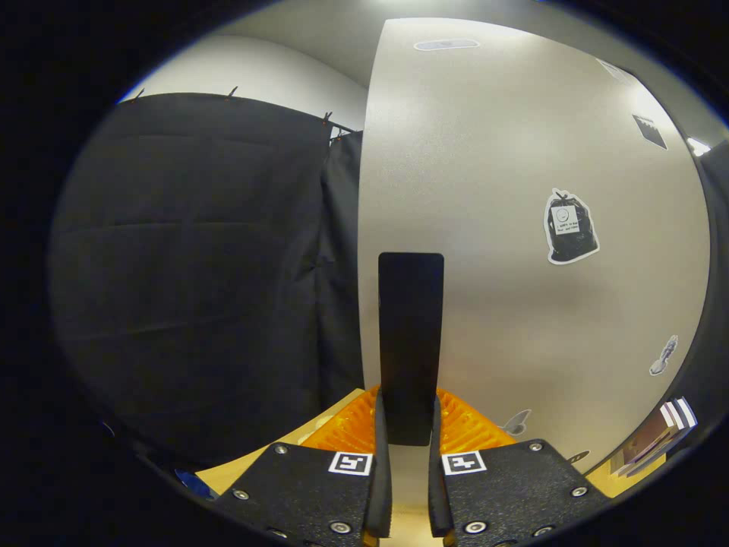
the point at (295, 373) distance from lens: 43.0 inches
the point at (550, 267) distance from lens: 5.6 inches
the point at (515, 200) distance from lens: 5.9 inches
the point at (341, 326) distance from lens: 44.7 inches
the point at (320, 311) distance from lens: 46.8 inches
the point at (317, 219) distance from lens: 48.9 inches
